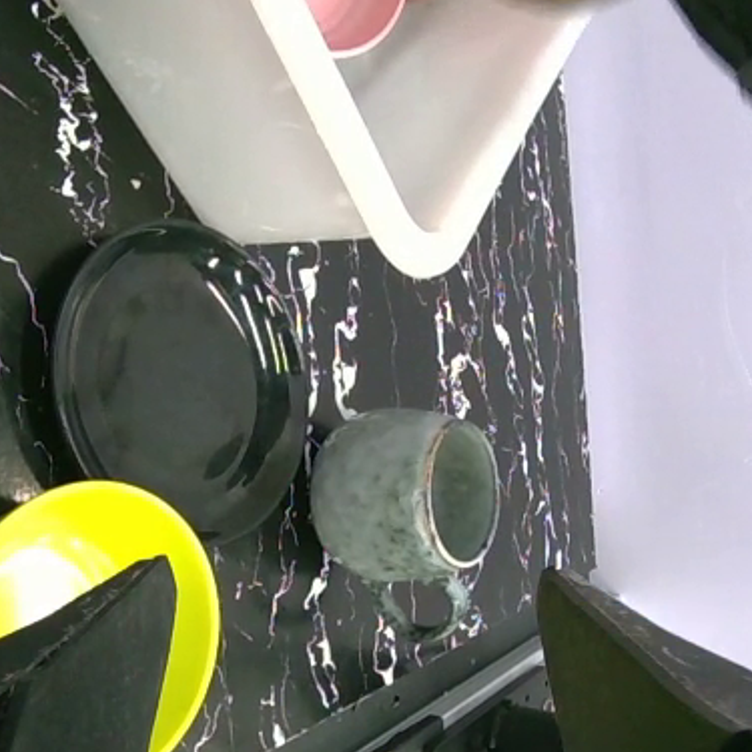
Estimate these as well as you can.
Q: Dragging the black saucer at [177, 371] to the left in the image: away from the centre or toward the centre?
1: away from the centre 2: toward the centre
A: 1: away from the centre
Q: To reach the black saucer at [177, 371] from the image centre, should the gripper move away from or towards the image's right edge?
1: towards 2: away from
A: 2: away from
